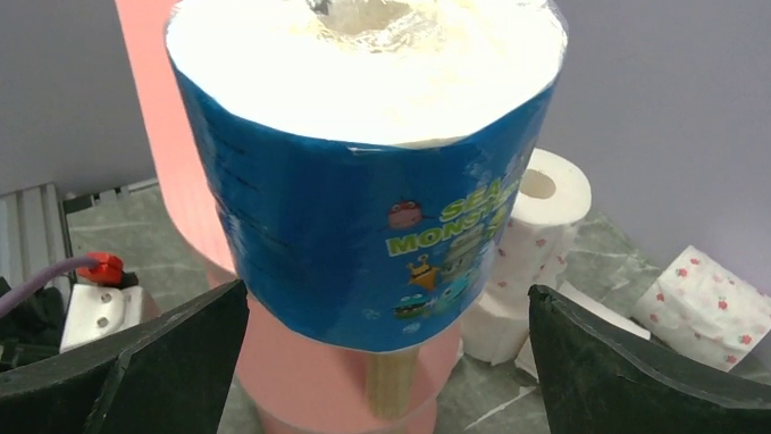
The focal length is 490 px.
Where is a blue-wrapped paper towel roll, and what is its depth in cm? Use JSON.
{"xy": [365, 82], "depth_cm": 12.0}
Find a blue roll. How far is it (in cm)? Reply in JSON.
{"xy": [365, 224], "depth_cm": 12.7}
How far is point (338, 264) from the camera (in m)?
0.141
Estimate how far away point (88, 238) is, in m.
0.659
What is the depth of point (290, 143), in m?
0.110
